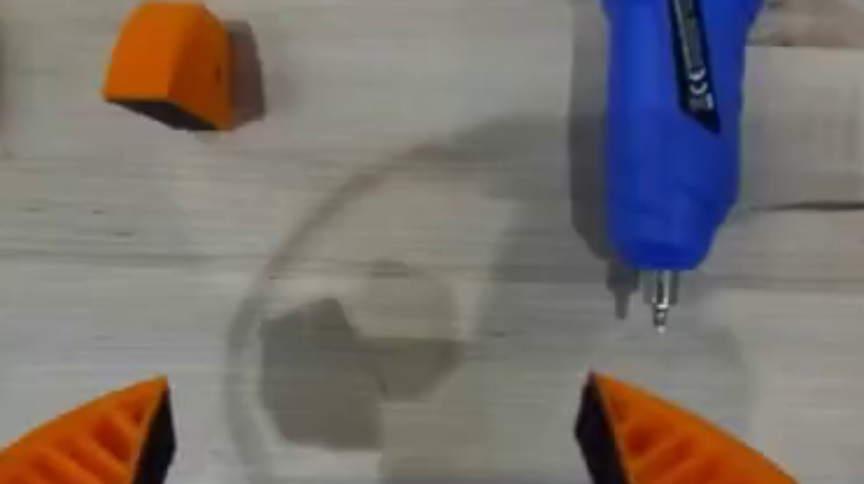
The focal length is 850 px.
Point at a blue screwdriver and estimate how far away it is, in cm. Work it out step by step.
Location: (678, 94)
Endpoints: (606, 139), (739, 139)
Size in the image = 739 − 606 = 133 px
True size ≈ 4.4 cm
Distance from the camera = focal length × true size / size in the image = 850 × 4.4 / 133 = 28.1 cm
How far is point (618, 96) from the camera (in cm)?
29.2
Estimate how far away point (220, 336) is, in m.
0.349
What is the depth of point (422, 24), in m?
0.327
